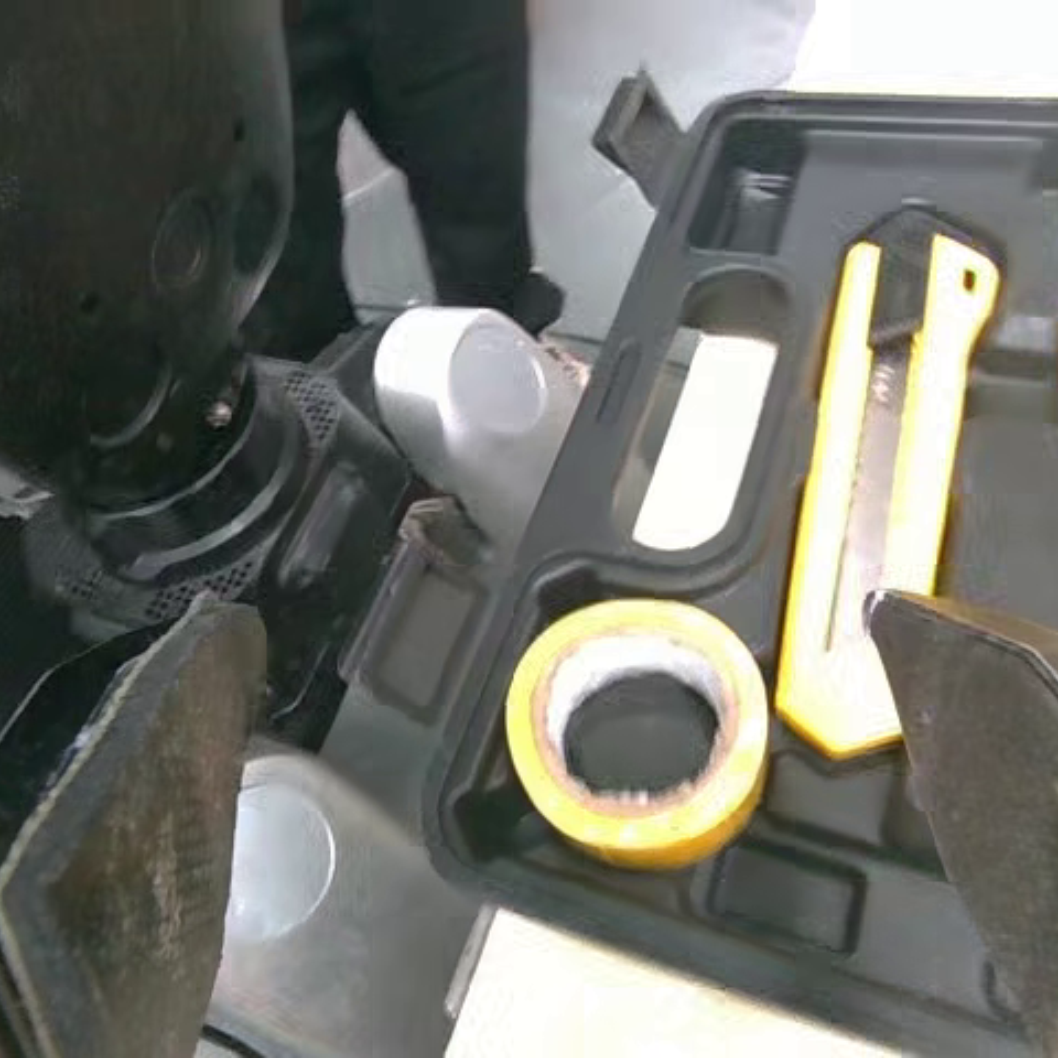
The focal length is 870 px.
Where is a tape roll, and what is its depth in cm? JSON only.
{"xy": [605, 644], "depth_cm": 17.4}
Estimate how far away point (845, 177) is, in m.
0.244
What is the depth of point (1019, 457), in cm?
18.2
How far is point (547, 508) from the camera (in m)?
0.198
